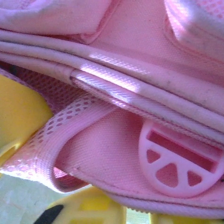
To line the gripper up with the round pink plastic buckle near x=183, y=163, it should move two centimetres right and three centimetres up.
